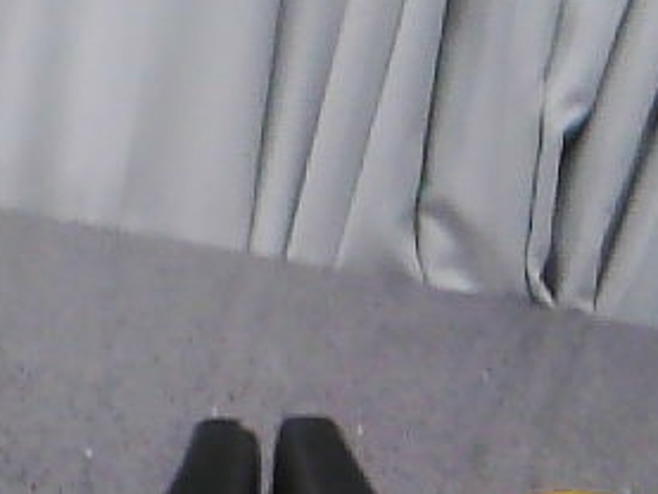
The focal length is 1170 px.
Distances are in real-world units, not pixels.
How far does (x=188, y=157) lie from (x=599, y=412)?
0.285m

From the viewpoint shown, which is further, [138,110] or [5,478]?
[138,110]

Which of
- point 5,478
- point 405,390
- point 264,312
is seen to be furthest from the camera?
point 264,312

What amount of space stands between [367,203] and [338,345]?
115mm

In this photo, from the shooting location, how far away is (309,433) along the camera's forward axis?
110 millimetres

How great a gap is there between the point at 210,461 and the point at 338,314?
59.8 centimetres

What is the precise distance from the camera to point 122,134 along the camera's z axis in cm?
71.8

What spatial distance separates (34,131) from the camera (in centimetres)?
72.5

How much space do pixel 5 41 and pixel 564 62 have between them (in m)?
0.339

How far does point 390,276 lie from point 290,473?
0.668 m

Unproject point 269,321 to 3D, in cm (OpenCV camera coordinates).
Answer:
(-3.4, 4.2, 66.8)

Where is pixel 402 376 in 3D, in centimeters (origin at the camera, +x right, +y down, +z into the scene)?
(4.0, 7.0, 64.7)

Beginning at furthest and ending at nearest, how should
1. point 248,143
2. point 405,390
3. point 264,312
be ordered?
point 248,143, point 264,312, point 405,390

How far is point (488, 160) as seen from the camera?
73.1cm

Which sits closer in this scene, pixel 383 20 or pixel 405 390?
pixel 405 390

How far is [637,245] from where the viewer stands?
76.8cm

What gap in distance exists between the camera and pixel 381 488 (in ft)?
1.789

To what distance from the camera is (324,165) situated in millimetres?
730

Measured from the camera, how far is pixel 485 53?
2.314 ft

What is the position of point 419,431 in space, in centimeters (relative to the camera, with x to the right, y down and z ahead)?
(4.5, 9.2, 60.0)

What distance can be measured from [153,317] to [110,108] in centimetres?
14.9

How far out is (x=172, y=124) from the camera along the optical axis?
2.346ft

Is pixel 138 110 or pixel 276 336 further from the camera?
pixel 138 110
